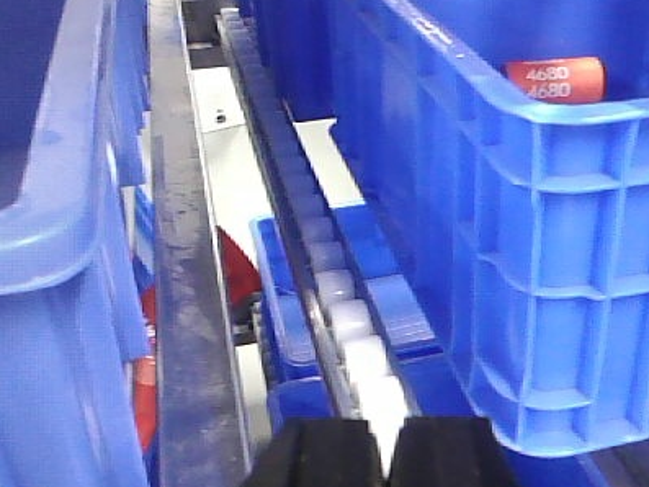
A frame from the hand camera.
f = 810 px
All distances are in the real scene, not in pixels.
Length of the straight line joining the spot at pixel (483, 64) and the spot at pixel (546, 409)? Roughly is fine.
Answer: Approx. 15 centimeters.
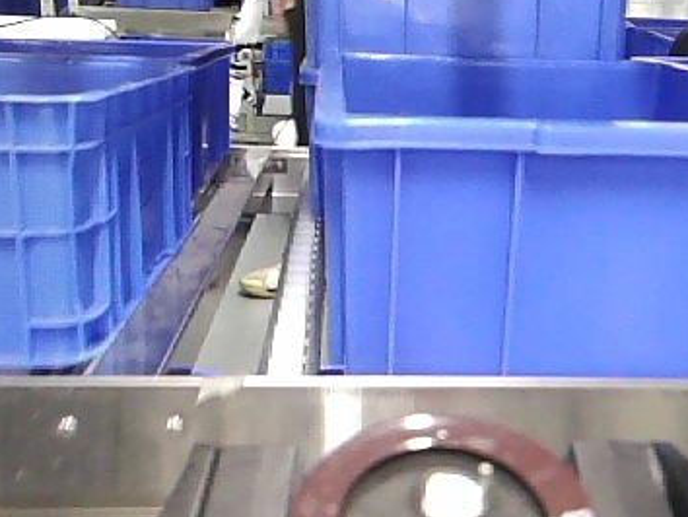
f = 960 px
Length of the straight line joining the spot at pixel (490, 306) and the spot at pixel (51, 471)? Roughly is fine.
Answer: Approx. 26 centimeters.
